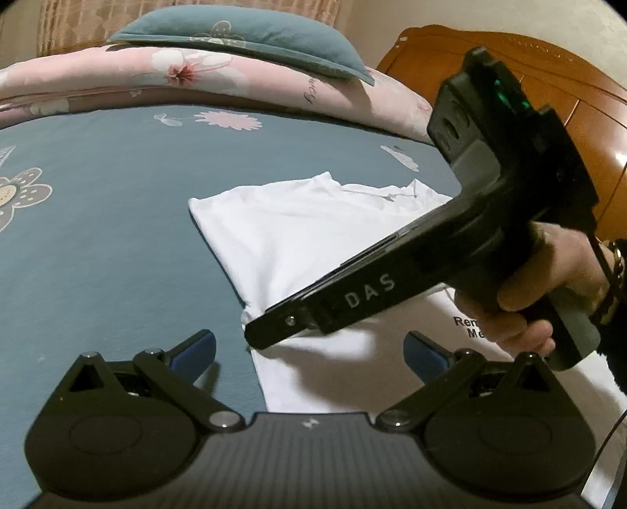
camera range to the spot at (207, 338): 12.5 centimeters
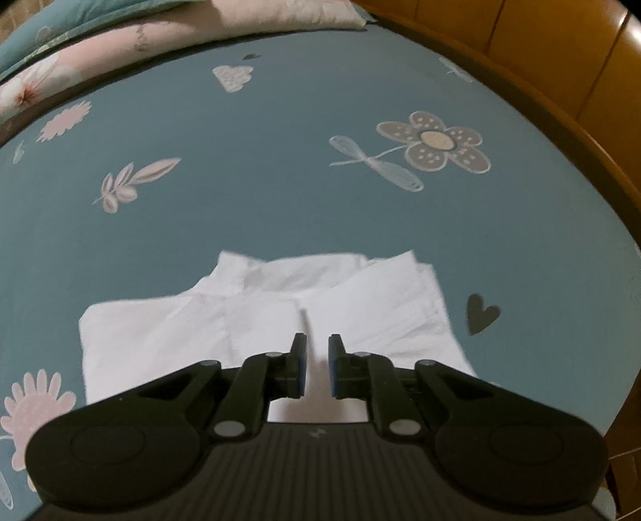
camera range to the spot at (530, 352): 21.7 centimeters
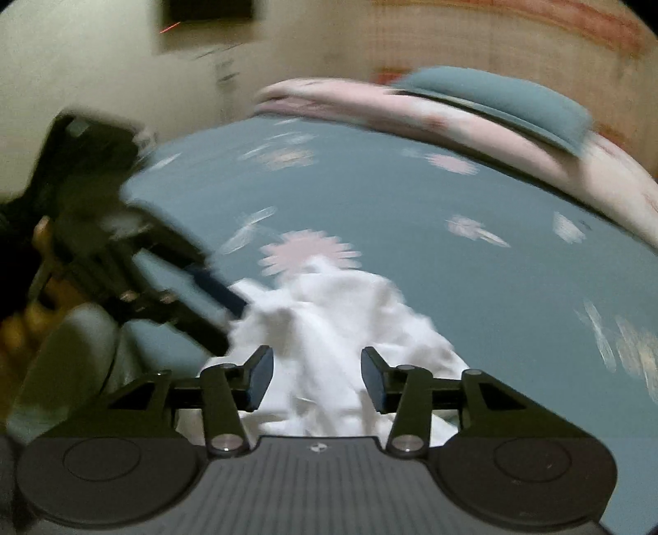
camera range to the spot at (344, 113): 113.2 centimeters
